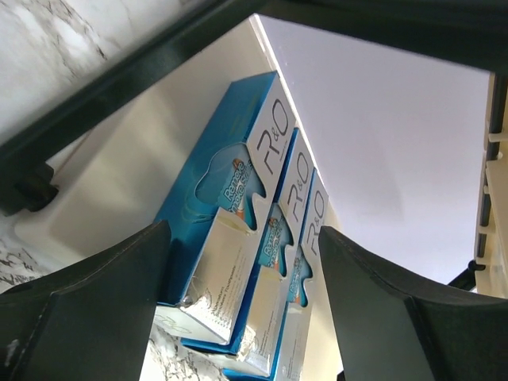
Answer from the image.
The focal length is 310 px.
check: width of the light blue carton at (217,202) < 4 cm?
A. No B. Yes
A
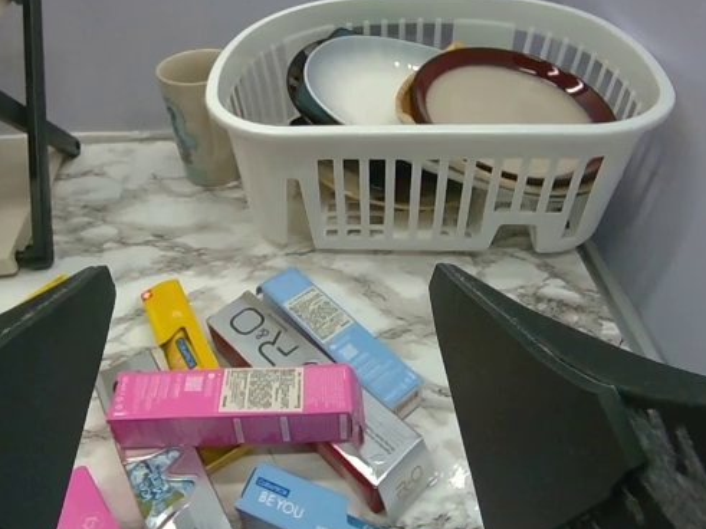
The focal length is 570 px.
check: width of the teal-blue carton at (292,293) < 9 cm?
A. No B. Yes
B
